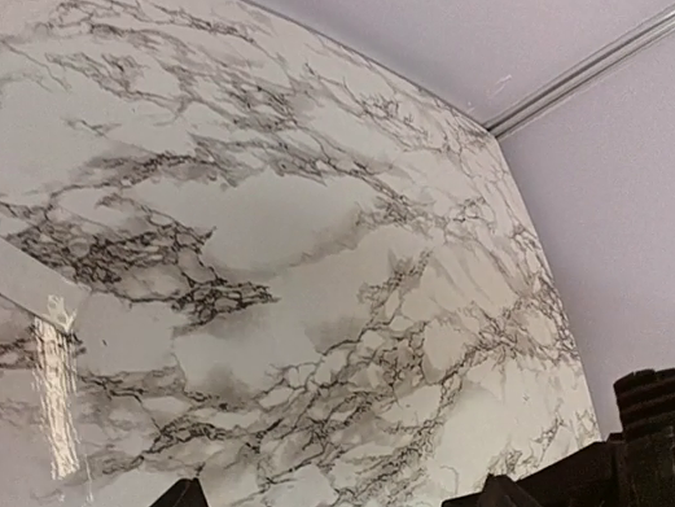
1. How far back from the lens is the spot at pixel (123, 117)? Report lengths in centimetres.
Depth: 24.5 cm.
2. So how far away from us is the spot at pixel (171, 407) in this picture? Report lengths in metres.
That's 0.194 m.
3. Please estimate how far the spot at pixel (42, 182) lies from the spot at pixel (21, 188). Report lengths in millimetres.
approx 12 mm
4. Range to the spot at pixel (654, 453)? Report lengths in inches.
Its depth is about 3.0 in.
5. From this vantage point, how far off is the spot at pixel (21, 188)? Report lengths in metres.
Estimated at 0.183 m.
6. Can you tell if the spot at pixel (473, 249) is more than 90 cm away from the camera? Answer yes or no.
no
